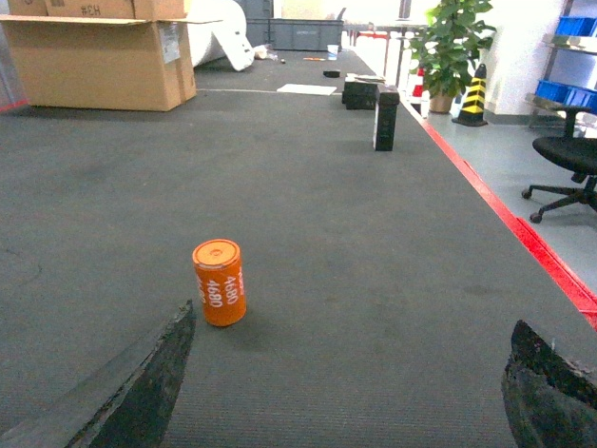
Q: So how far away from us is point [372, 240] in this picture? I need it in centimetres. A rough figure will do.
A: 55
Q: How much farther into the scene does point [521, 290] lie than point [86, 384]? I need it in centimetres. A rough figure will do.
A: 38
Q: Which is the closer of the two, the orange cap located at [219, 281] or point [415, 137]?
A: orange cap located at [219, 281]
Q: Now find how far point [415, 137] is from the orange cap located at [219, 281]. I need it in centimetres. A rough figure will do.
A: 79
